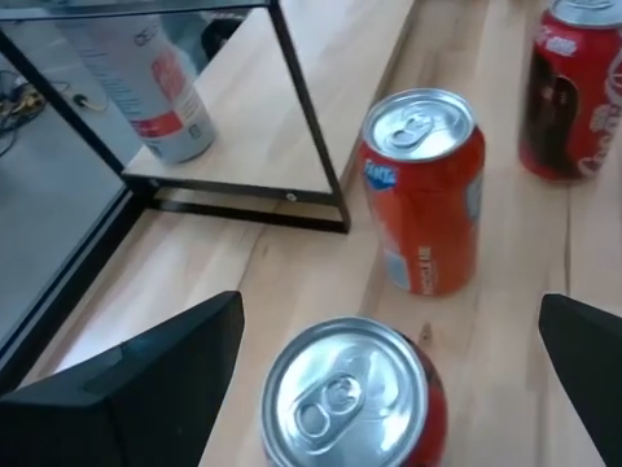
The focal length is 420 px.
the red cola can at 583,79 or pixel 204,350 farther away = the red cola can at 583,79
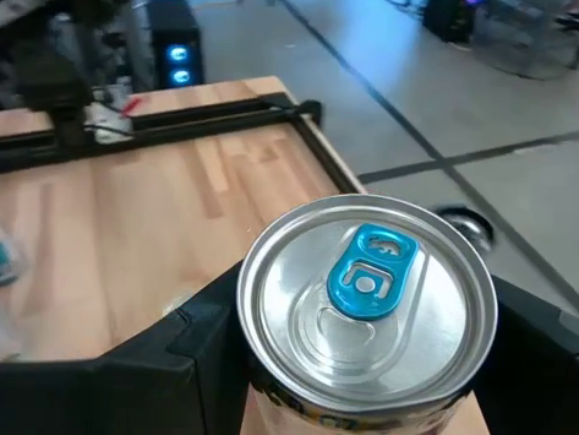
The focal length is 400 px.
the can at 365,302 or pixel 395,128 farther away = pixel 395,128
